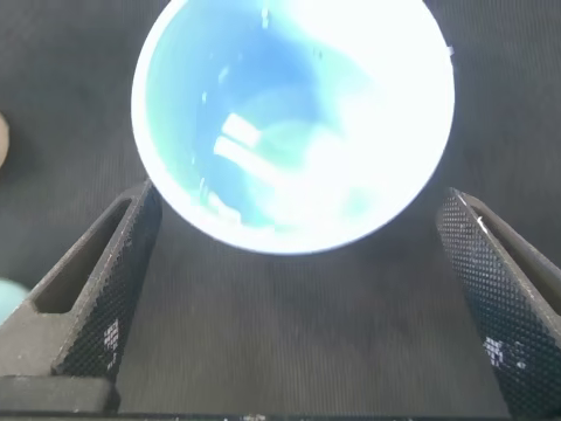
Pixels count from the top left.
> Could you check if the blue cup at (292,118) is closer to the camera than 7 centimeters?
no
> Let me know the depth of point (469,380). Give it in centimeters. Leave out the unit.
17.7
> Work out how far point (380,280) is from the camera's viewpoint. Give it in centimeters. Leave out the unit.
18.6
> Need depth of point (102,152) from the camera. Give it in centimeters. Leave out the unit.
20.4
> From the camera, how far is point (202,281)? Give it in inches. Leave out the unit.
7.5
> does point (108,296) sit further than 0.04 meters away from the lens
yes
